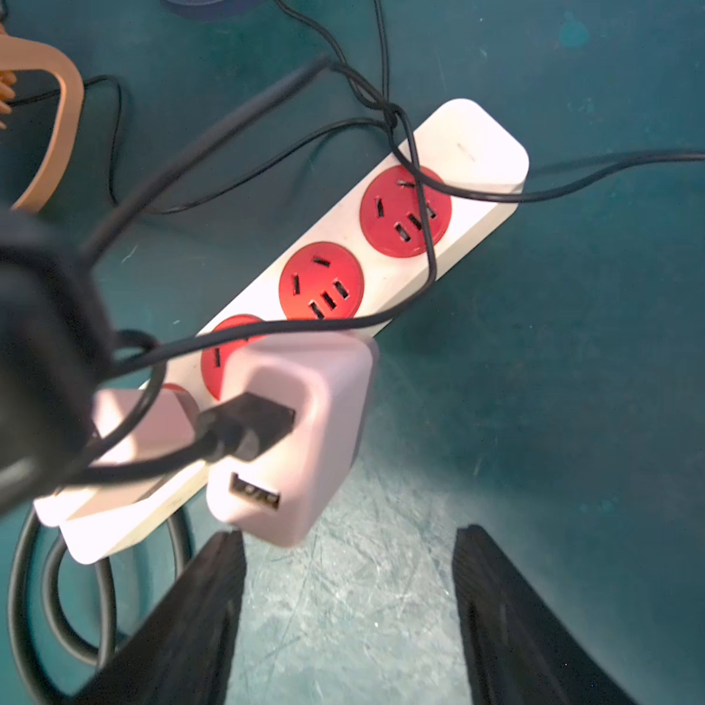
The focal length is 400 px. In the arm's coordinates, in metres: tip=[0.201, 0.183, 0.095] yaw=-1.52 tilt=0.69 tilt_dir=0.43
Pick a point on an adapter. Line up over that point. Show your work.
Adapter: pixel (308, 371)
Where the gripper would land: (405, 490)
Offset right in the picture ≈ -0.012 m
Offset up in the picture ≈ 0.042 m
Picture right, in the arm's axes = (cos(yaw), sin(yaw)) = (cos(-1.52), sin(-1.52)) = (0.051, -0.999)
Picture up, in the arm's axes = (-sin(yaw), cos(yaw)) = (0.999, 0.051)
Move = offset right × picture right + offset up × picture up = -0.012 × (0.051, -0.999) + 0.042 × (0.999, 0.051) = (0.041, 0.014) m
New position = tip + move = (0.201, 0.183) + (0.041, 0.014) = (0.242, 0.197) m
Distance to move = √(0.041² + 0.014²) = 0.043 m
Lined up already (within 0.02 m)? 0.043 ≥ 0.02, so no
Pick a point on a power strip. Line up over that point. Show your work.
Power strip: pixel (468, 148)
Where the gripper would land: (405, 490)
Offset right in the picture ≈ 0.032 m
Offset up in the picture ≈ 0.133 m
Picture right, in the arm's axes = (cos(yaw), sin(yaw)) = (cos(-1.52), sin(-1.52)) = (0.051, -0.999)
Picture up, in the arm's axes = (-sin(yaw), cos(yaw)) = (0.999, 0.051)
Move = offset right × picture right + offset up × picture up = 0.032 × (0.051, -0.999) + 0.133 × (0.999, 0.051) = (0.134, -0.025) m
New position = tip + move = (0.201, 0.183) + (0.134, -0.025) = (0.335, 0.158) m
Distance to move = √(0.134² + (-0.025)²) = 0.136 m
Lined up already (within 0.02 m)? 0.136 ≥ 0.02, so no
